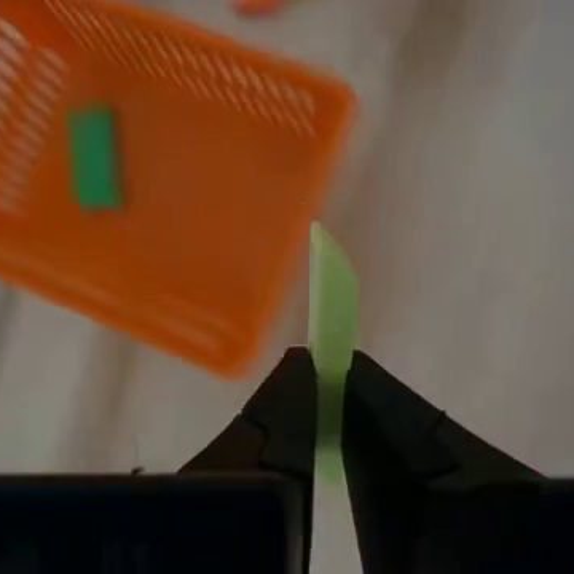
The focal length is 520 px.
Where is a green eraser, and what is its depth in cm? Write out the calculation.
Pixel: (94, 157)
Opposite edges: (90, 106), (96, 209)
Size in the image = √((96 - 90)² + (209 - 106)²) = 103 px
True size ≈ 4.8 cm
Distance from the camera = focal length · true size / size in the image = 520 · 4.8 / 103 = 24.2 cm
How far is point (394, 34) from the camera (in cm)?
23.4
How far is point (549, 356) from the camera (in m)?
0.237
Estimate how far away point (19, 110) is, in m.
0.232
